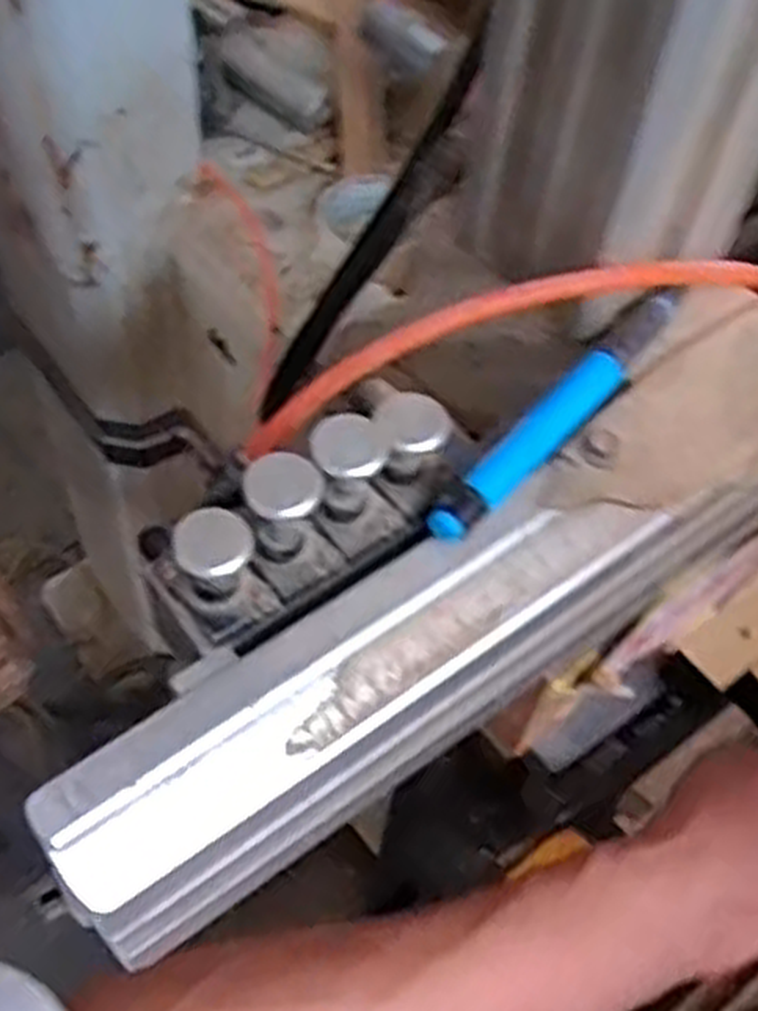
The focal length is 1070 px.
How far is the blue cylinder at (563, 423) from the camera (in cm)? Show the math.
Edge pixels: (681, 291), (434, 537)
Actual span ≈ 9.8 cm
Span in pixels = sqrt((681 - 434)^2 + (537 - 291)^2) = 349 px
Distance from the camera = focal length * actual span / span in pixels = 1070 * 9.8 / 349 = 30.0 cm
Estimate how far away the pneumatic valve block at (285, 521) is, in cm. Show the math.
Edge pixels: (155, 622), (452, 421)
Actual span ≈ 9.0 cm
Span in pixels = sqrt((452 - 155)^2 + (622 - 421)^2) = 359 px
Distance from the camera = focal length * actual span / span in pixels = 1070 * 9.0 / 359 = 26.8 cm
